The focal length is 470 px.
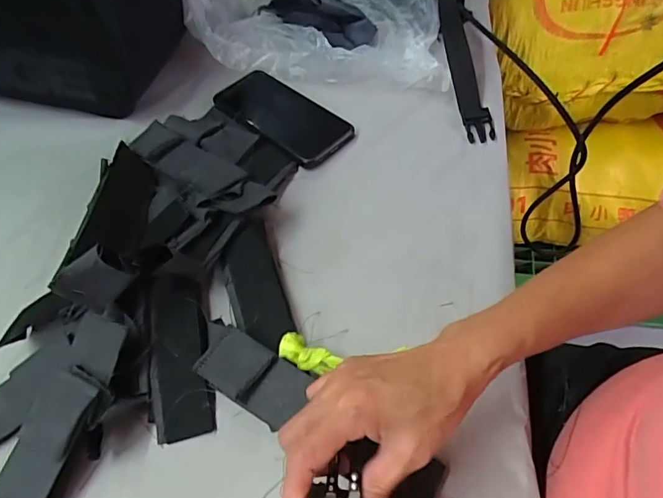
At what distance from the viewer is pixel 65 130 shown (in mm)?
540

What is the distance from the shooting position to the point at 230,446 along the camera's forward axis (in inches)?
14.20

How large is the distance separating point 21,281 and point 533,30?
0.814 metres

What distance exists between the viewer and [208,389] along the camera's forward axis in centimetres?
36.6

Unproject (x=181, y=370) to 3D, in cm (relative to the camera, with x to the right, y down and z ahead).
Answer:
(-12.0, 9.8, 37.8)

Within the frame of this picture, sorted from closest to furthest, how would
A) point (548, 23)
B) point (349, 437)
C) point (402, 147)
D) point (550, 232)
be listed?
point (349, 437) → point (402, 147) → point (548, 23) → point (550, 232)

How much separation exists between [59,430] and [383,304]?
10.50 inches

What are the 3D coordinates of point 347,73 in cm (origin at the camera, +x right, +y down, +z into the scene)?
(1.9, -20.6, 55.0)

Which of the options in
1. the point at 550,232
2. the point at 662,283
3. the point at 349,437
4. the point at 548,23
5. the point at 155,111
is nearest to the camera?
the point at 349,437

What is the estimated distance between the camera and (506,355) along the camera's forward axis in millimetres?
294

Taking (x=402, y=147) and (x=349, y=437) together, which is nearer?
(x=349, y=437)

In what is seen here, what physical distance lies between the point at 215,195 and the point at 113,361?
16.3 centimetres

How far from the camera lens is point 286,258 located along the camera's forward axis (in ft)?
1.469

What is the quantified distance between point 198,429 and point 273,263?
0.156 m

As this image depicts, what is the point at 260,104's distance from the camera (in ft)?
1.740

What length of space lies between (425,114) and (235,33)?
9.94 inches

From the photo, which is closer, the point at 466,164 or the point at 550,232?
the point at 466,164

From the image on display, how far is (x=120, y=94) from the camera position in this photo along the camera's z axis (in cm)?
53.6

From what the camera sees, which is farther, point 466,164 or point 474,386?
point 466,164

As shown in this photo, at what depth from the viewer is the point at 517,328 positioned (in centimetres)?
30.3

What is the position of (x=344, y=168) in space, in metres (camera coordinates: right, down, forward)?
(0.013, -0.084, 0.487)

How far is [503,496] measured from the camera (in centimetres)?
32.9

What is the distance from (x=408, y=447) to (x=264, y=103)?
402 millimetres
